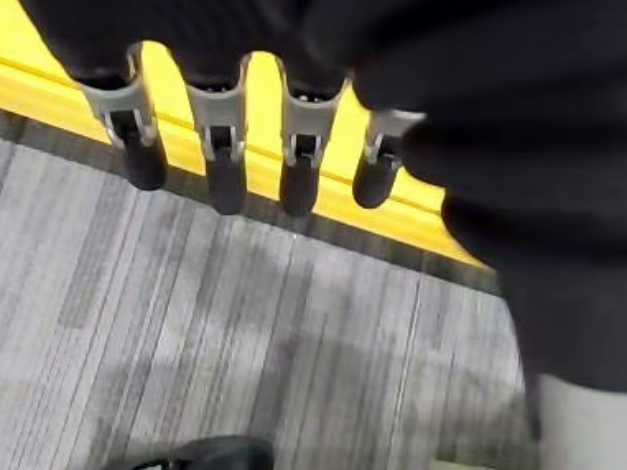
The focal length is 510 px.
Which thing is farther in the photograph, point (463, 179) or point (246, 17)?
point (246, 17)

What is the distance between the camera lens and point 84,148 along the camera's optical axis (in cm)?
63.2

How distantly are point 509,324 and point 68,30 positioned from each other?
67.4 centimetres

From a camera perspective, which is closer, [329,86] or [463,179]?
[463,179]

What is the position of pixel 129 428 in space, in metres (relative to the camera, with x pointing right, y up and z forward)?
(-0.206, -0.216, 0.544)

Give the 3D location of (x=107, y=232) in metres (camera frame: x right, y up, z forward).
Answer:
(-0.245, 0.002, 0.613)

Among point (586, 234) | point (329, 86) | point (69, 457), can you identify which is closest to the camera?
point (586, 234)

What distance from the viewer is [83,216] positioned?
613 mm

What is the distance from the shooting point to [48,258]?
1.925 feet

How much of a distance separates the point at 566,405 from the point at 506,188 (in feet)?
0.151

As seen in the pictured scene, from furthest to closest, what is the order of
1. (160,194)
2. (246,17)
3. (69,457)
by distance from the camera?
1. (160,194)
2. (69,457)
3. (246,17)

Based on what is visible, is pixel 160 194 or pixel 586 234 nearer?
pixel 586 234

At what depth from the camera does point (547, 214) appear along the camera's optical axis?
6.5 centimetres

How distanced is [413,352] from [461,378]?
0.071 meters

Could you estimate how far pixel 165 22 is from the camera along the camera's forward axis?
11.0cm

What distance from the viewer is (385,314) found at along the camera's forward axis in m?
0.657

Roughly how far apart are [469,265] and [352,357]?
207 millimetres

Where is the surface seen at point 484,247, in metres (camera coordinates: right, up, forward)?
(0.026, -0.002, 0.080)

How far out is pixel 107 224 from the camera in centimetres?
61.6

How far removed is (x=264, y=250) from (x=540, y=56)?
597mm

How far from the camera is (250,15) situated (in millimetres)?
106

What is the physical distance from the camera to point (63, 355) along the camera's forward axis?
0.552 m

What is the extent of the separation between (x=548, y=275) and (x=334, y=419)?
57.2 cm
